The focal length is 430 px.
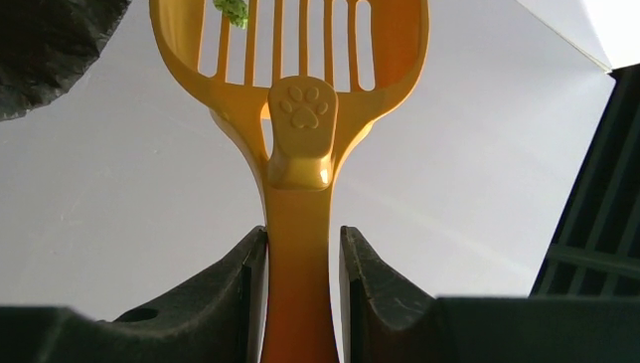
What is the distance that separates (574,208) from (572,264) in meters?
0.29

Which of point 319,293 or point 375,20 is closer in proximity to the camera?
point 319,293

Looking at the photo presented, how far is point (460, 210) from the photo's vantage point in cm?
66.3

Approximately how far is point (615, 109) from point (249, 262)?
8.716 ft

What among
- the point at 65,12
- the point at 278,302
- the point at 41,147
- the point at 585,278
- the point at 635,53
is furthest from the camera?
the point at 585,278

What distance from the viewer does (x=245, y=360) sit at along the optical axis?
3.75 inches

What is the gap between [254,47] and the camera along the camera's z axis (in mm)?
171

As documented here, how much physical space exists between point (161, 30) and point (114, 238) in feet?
1.47

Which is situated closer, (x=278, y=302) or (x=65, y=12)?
(x=278, y=302)

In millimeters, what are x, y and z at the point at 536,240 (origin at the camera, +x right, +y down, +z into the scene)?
(364, 99, 717)

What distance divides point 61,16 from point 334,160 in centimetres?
20.4

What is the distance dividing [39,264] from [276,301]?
502mm

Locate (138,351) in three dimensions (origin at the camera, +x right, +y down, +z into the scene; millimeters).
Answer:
(-20, 18, 46)

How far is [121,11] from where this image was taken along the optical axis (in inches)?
10.48

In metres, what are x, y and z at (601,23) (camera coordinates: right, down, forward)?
(0.440, -0.246, 0.659)

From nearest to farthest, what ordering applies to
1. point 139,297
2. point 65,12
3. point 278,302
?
1. point 278,302
2. point 65,12
3. point 139,297

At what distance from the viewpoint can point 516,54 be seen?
681 mm

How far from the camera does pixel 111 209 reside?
1.723 ft

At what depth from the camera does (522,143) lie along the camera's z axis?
0.69m

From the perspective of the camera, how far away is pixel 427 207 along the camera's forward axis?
2.111ft

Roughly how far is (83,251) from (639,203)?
2.45 m

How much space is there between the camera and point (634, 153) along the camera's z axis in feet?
7.01

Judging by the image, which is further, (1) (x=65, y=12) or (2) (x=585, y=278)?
(2) (x=585, y=278)
